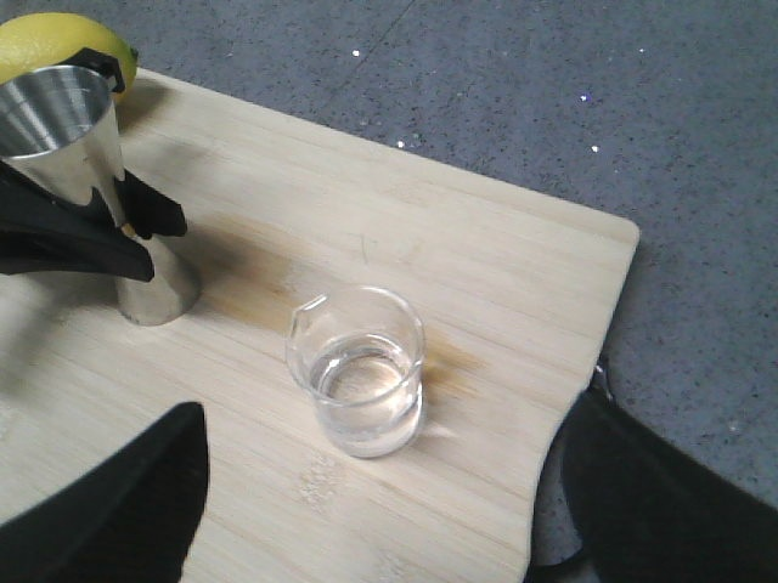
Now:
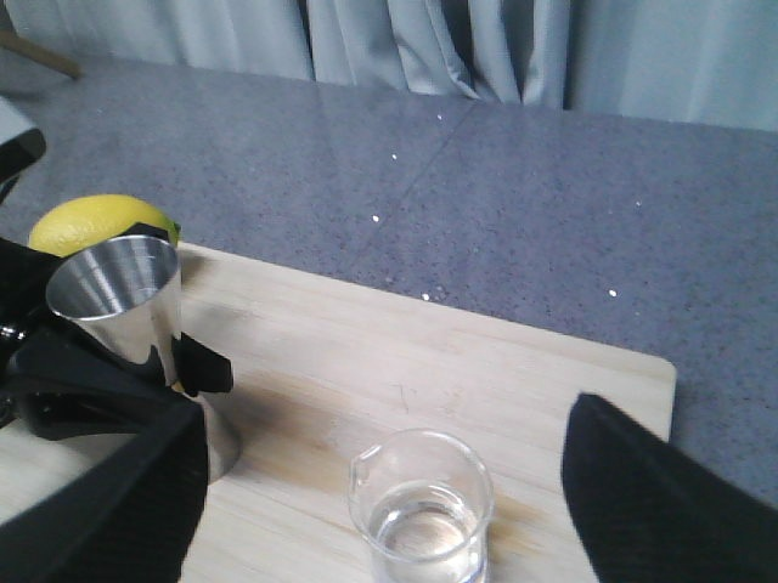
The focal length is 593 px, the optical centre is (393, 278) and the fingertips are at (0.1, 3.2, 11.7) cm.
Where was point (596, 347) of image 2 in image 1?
[565, 206]
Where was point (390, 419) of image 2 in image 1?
[349, 268]
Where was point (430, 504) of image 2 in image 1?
[373, 349]
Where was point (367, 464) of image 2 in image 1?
[309, 315]
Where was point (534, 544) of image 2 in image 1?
[470, 389]
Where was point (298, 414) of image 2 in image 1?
[258, 259]
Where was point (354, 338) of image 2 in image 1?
[319, 184]
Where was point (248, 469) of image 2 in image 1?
[207, 309]
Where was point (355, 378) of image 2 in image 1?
[317, 226]
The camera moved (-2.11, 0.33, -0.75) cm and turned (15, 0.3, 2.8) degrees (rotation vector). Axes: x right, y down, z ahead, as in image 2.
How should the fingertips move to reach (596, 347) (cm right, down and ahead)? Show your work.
Same point in image 1: (565, 206)
Lens distortion: small
Corrected for the turn = (565, 206) rotated by (-15, -0.3, -2.8) degrees = (562, 354)
Disparity in x = 562 − 596 = -34 px
Pixels from centre = 562 − 393 = 169 px
Depth = (focal length × move right − pixels from centre × move ahead) / disparity = (593 × (-2.11) − 169 × (-0.75)) / (-34) = (-1251.23 − (-126.75)) / (-34) = -1124.48 / (-34) = 33.1 cm
Right of the camera = (x − centre x) × depth / focal length = (596 − 393) × 33.1 / 593 = 11.3 cm
Down from the camera = (y − centre y) × depth / focal length = (347 − 278) × 33.1 / 593 = 3.9 cm
From the fingertips = (right, down, depth) − fingertips = (11.3, 3.9, 33.1) − (0.1, 3.2, 11.7) = (11.2, 0.7, 21.4) cm
If I closed now, would that point be between the fingertips? no
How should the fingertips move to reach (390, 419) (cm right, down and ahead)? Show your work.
Same point in image 1: (349, 268)
Lens distortion: small
Corrected for the turn = (349, 268) rotated by (-15, -0.3, -2.8) degrees = (348, 429)
Disparity in x = 348 − 390 = -42 px
Pixels from centre = 348 − 393 = -45 px
Depth = (focal length × move right − pixels from centre × move ahead) / disparity = (593 × (-2.11) − (-45) × (-0.75)) / (-42) = (-1251.23 − 33.75) / (-42) = -1284.98 / (-42) = 30.6 cm
Right of the camera = (x − centre x) × depth / focal length = (390 − 393) × 30.6 / 593 = -0.2 cm
Down from the camera = (y − centre y) × depth / focal length = (419 − 278) × 30.6 / 593 = 7.3 cm
From the fingertips = (right, down, depth) − fingertips = (-0.2, 7.3, 30.6) − (0.1, 3.2, 11.7) = (-0.3, 4.1, 18.9) cm
If I closed now, would that point be between the fingertips? no
